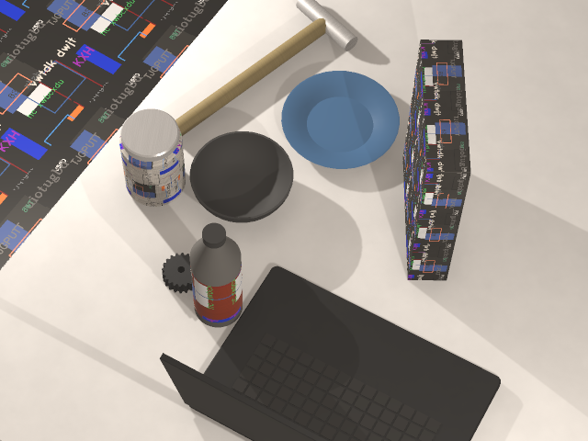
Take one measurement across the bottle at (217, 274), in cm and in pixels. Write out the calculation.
Physical size ≈ 6.4 cm
Edges: (191, 277), (240, 273)
Apparent size = √((240 − 191)² + (277 − 273)²) = 49 px
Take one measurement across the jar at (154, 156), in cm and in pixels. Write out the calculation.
Physical size ≈ 8.3 cm
Edges: (123, 161), (183, 153)
Apparent size = √((183 − 123)² + (161 − 153)²) = 61 px
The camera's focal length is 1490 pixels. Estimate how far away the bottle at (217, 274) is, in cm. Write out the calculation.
Distance from the camera = focal length × physical size ÷ apparent size = 1490 × 6.4 ÷ 49 = 194.6 cm
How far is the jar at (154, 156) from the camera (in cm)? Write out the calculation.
Distance from the camera = focal length × physical size ÷ apparent size = 1490 × 8.3 ÷ 61 = 202.7 cm
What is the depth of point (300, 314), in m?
2.020
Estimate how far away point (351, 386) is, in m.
1.967
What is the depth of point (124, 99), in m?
3.179
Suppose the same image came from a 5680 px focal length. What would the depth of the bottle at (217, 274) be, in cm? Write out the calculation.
Distance from the camera = focal length × physical size ÷ apparent size = 5680 × 6.4 ÷ 49 = 741.9 cm
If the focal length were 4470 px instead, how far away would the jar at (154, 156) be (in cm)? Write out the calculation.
Distance from the camera = focal length × physical size ÷ apparent size = 4470 × 8.3 ÷ 61 = 608.2 cm
